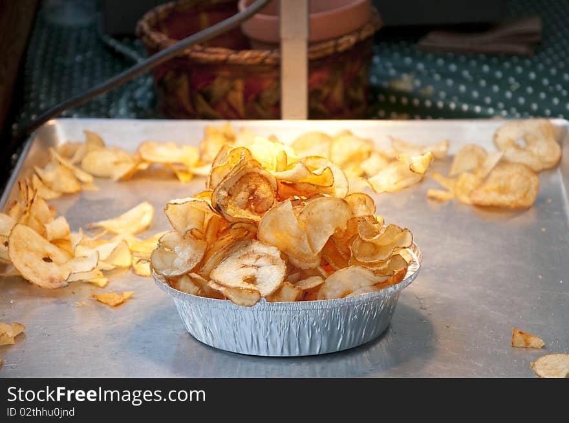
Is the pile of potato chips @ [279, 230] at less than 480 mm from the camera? No.
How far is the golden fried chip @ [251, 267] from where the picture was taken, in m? 0.815 m.
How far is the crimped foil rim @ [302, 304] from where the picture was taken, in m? 0.816 m.
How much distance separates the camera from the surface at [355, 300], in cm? 82.1 cm.
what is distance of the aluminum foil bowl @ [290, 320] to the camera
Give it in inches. 32.4 in.
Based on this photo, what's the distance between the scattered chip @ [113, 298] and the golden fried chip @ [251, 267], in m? 0.174 m.
